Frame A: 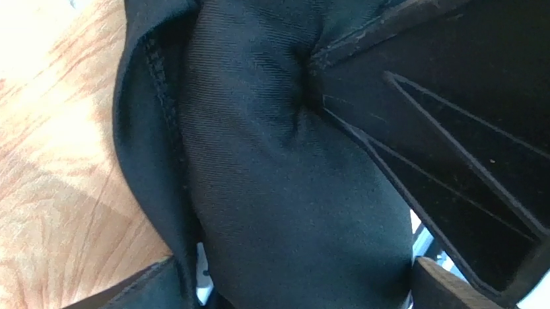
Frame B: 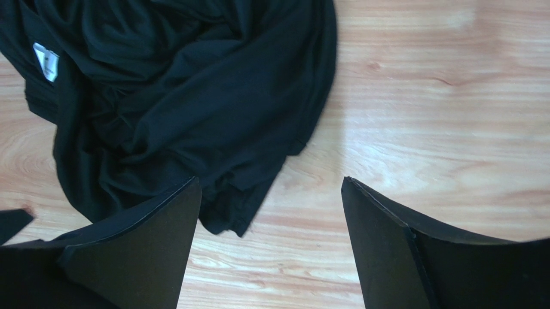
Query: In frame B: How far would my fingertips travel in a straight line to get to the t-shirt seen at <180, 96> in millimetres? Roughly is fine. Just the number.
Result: 88
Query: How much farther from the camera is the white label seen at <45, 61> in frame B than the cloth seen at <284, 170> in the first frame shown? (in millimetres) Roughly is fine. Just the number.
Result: 109
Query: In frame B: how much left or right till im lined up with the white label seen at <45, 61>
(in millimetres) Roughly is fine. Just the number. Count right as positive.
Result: -185
